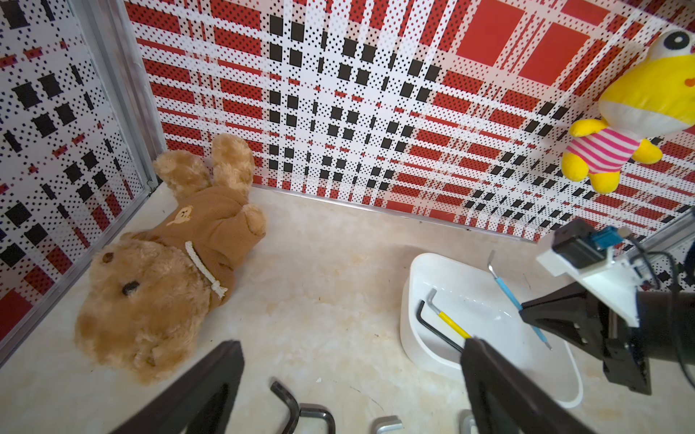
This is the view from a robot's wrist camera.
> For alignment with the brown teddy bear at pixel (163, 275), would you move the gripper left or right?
Left.
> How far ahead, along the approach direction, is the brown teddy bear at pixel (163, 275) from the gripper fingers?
~0.137 metres.
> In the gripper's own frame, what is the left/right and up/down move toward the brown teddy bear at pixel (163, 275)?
Left by 0.195 metres, down by 0.079 metres.
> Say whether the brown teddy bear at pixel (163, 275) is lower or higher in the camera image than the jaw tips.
Higher.
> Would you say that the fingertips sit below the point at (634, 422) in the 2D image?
No.
